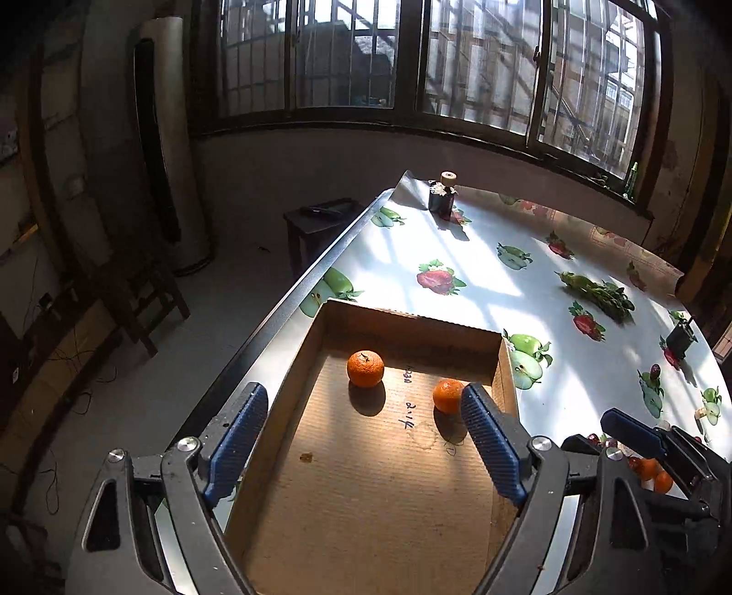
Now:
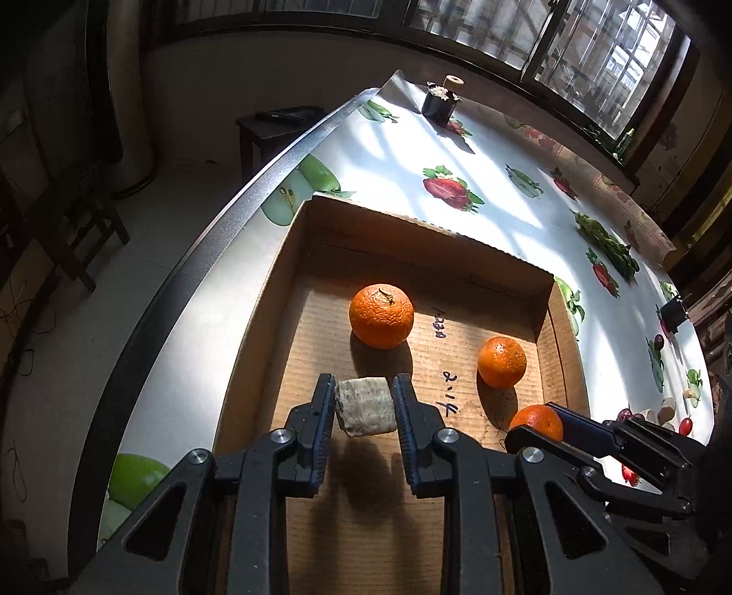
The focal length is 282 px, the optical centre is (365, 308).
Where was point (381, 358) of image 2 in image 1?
[365, 394]
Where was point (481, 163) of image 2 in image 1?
[473, 248]
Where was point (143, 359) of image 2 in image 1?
[227, 388]
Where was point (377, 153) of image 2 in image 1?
[383, 257]
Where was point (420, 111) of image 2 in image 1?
[426, 207]
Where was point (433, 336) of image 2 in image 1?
[402, 381]
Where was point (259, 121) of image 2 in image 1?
[303, 216]
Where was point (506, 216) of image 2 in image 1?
[485, 293]
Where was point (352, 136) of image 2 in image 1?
[365, 245]
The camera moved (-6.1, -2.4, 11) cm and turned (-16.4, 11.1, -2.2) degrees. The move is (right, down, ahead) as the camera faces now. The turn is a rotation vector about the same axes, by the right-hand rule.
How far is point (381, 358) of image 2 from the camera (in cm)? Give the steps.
Same point in image 1: (365, 394)
Lens distortion: small
With the camera's turn undone = (365, 394) rotated by (16.4, -11.1, 2.2) degrees = (309, 310)
Parallax in x = 309 − 381 = -72 px
Pixels from centre = 309 − 365 = -56 px
Depth = (focal length × move right − pixels from centre × move ahead) ÷ parallax = (282 × (-6.1) − (-56) × 11) ÷ (-72) = (-1720.2 − (-616)) ÷ (-72) = -1104.2 ÷ (-72) = 15.3 cm
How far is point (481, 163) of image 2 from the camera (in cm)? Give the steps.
Same point in image 1: (473, 248)
Lens distortion: too large to triangulate
Depth by eye ≈ 35.6 cm
